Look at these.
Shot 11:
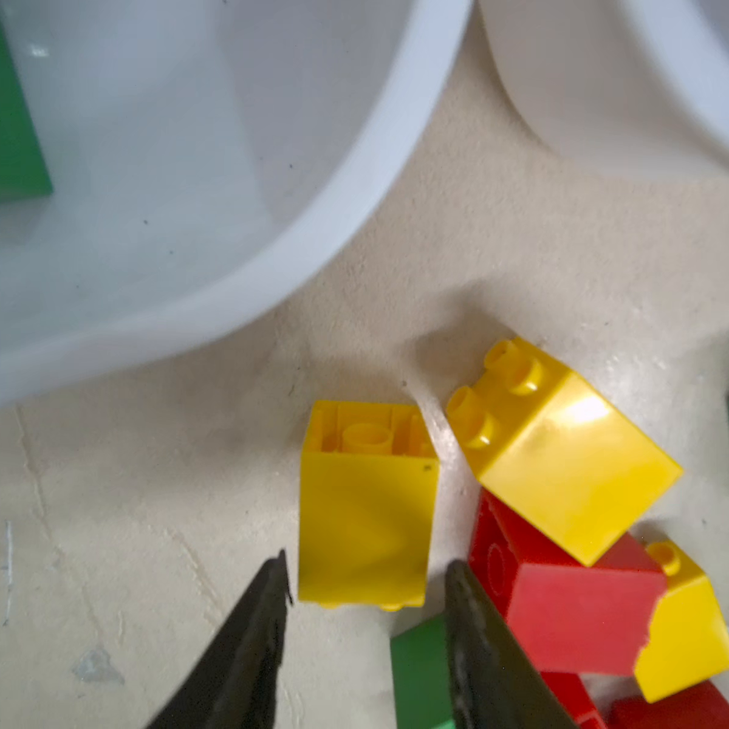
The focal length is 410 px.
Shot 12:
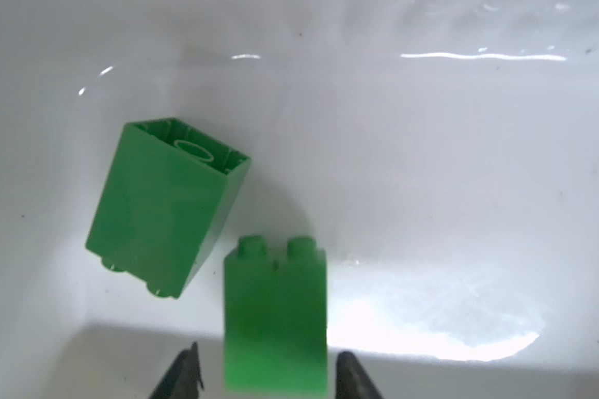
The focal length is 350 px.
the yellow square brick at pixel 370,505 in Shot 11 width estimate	0.032 metres
